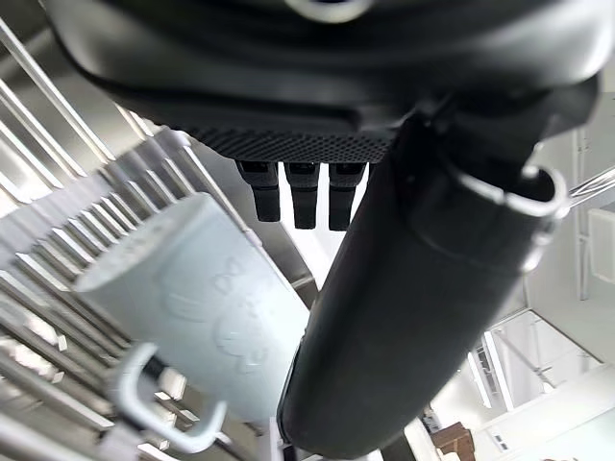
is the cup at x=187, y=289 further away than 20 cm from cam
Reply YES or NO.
NO
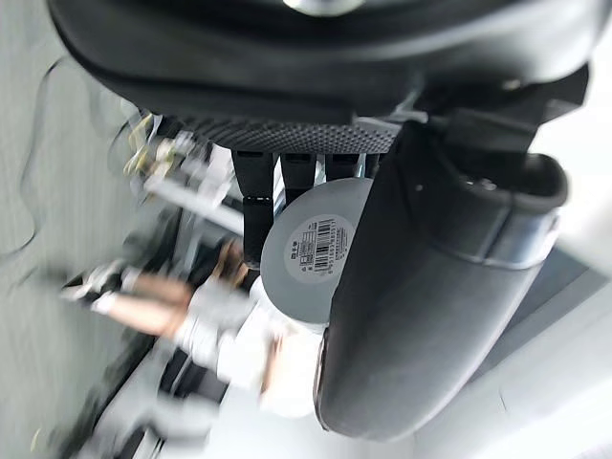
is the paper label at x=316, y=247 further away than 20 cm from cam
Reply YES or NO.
NO
